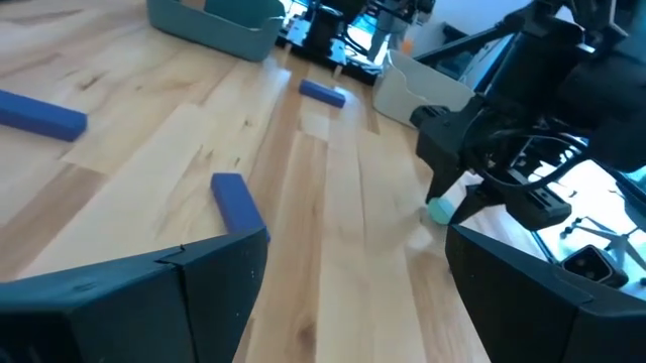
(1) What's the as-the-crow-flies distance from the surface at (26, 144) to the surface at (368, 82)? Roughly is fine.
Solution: About 571 mm.
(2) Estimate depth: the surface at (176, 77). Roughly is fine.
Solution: Approximately 397 mm.
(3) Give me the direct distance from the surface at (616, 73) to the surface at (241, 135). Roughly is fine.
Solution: Looks like 321 mm.
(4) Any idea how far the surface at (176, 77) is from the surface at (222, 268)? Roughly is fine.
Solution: Roughly 389 mm in a straight line.
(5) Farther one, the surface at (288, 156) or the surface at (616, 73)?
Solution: The surface at (288, 156) lies farther out.
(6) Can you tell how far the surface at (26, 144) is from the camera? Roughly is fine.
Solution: I'd estimate 239 mm.
